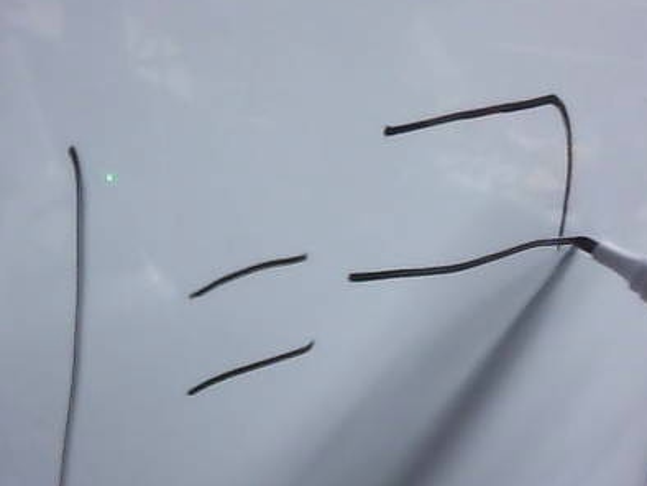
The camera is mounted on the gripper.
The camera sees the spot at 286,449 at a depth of 0.214 metres.
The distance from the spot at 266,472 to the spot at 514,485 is 0.124 metres.
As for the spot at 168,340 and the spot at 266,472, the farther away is the spot at 266,472.
